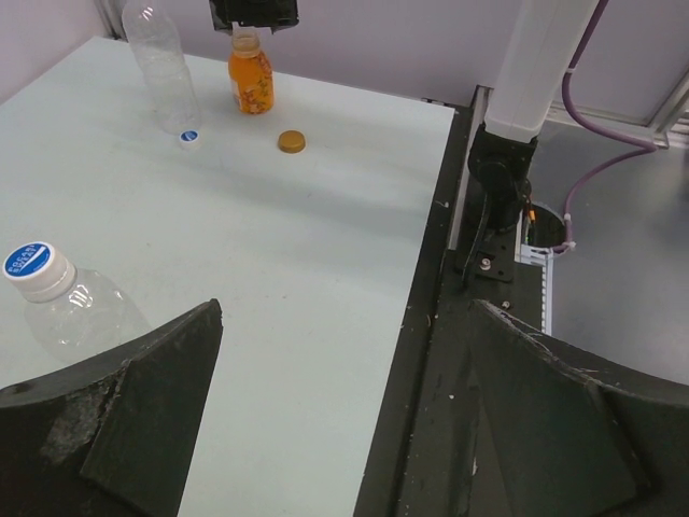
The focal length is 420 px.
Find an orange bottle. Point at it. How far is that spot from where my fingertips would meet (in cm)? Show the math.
Where the fingertips would meet: at (343, 311), depth ≈ 14.9 cm
Orange bottle: at (250, 67), depth ≈ 61.1 cm
Forward = object depth − fingertip depth = 61.1 − 14.9 = 46.2 cm
Right of the fingertips ≈ -14.1 cm
Down from the fingertips ≈ -30.2 cm
Total distance = √(forward² + right² + down²) = √(46.2² + (-14.1)² + (-30.2)²) = 57.0 cm
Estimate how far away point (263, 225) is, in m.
0.542
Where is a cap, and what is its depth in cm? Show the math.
Location: (37, 268)
Edges: (17, 249), (61, 293)
Size in the image = √((61 − 17)² + (293 − 249)²) = 62 px
True size ≈ 3.6 cm
Depth = focal length × true size ÷ size in the image = 420 × 3.6 ÷ 62 = 24.4 cm
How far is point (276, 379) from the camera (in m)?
0.427
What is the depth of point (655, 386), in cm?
7.7
